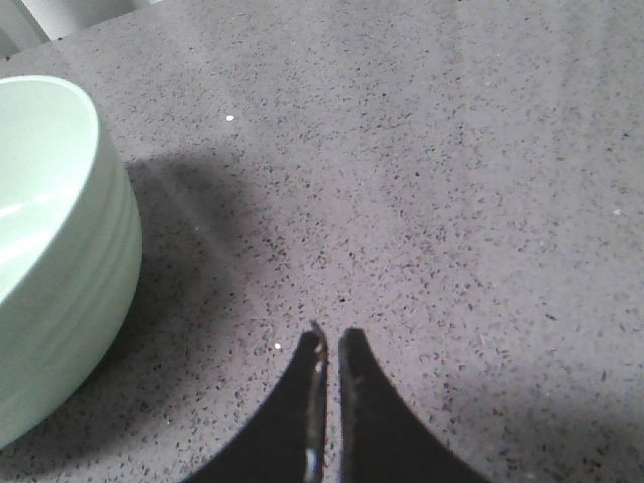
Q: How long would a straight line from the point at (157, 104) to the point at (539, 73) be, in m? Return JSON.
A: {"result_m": 0.282}
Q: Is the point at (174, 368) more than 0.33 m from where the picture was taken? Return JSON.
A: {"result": false}
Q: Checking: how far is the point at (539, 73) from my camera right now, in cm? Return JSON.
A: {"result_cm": 29.6}
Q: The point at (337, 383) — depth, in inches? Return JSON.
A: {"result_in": 3.4}
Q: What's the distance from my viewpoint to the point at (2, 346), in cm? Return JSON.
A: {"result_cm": 15.9}
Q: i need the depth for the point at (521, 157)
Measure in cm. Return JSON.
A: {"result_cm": 25.9}
